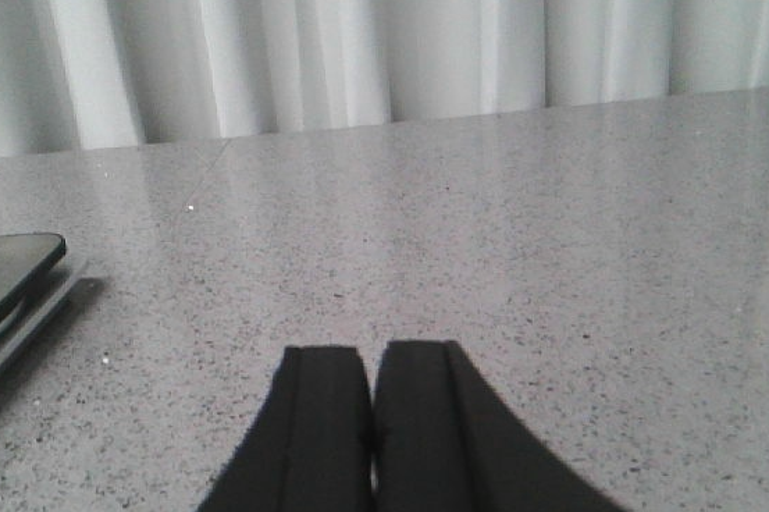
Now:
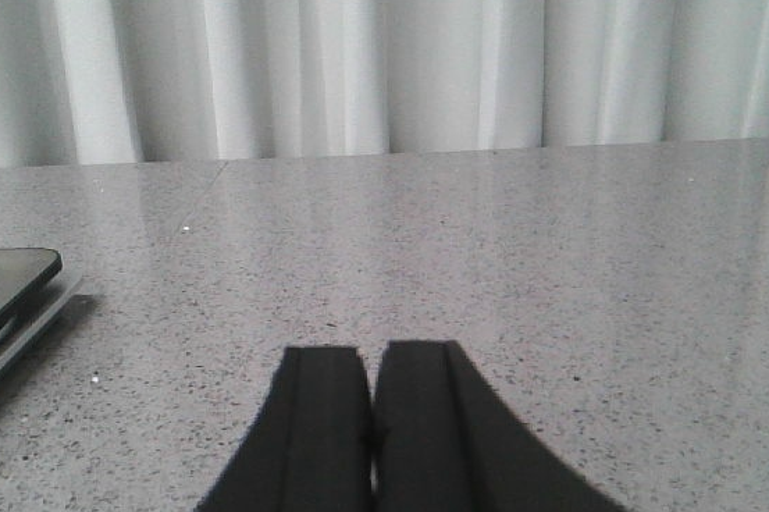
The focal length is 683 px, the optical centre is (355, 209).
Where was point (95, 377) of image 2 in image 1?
[105, 358]
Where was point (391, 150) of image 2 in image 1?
[394, 119]
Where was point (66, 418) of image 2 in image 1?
[78, 399]
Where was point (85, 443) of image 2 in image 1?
[97, 422]
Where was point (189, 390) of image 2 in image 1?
[199, 366]
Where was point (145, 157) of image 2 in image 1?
[147, 139]
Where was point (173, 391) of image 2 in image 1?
[183, 368]
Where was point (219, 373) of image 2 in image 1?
[228, 348]
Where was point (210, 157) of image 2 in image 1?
[213, 136]
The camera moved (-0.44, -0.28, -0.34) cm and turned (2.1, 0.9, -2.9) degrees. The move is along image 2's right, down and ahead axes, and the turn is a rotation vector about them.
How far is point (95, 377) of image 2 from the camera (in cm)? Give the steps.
Match in image 1: (105, 358)
Lens distortion: small
Corrected for the turn = (105, 358) rotated by (-2.1, -0.9, 2.9) degrees = (83, 372)
Shift in x = 83 - 95 = -12 px
Pixels from centre = 83 - 355 = -272 px
Depth = (focal length * move right - pixels from centre * move ahead) / shift = (683 * (-0.44) - (-272) * (-0.34)) / (-12) = (-300.52 - 92.48) / (-12) = -393 / (-12) = 32.8 cm
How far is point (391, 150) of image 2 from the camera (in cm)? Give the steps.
Match in image 1: (394, 119)
Lens distortion: small
Corrected for the turn = (394, 119) rotated by (-2.1, -0.9, 2.9) degrees = (387, 146)
Shift in x = 387 - 391 = -4 px, too small to triangulate
Depth ~ 73.9 cm
